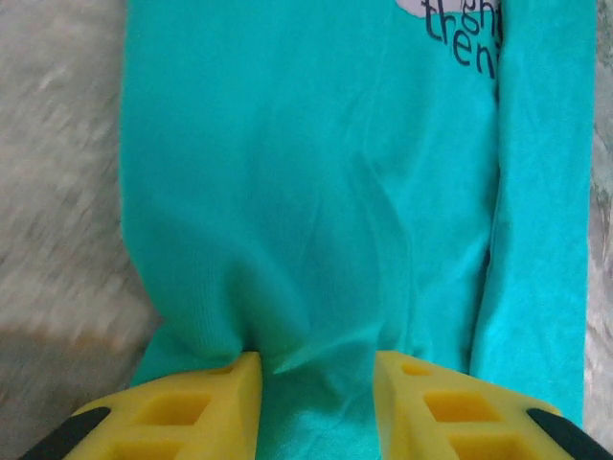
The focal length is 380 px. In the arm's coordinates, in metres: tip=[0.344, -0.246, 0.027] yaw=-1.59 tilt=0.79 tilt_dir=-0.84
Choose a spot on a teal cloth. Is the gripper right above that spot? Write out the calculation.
Teal cloth: at (350, 186)
Spot straight below the gripper: (303, 366)
Gap right in the image ≈ 0.019 m
Gap up in the image ≈ 0.049 m
Image right, in the arm's axes = (cos(yaw), sin(yaw)) = (cos(-1.59), sin(-1.59)) = (-0.019, -1.000)
Image up, in the arm's axes = (-sin(yaw), cos(yaw)) = (1.000, -0.019)
Move = gap right × image right + gap up × image up = 0.019 × (-0.019, -1.000) + 0.049 × (1.000, -0.019) = (0.049, -0.020) m
Goal = tip + move = (0.344, -0.246) + (0.049, -0.020) = (0.393, -0.266) m
Distance to move = √(0.049² + (-0.020)²) = 0.053 m
Lined up (within 0.02 m)? 0.053 ≥ 0.02, so no
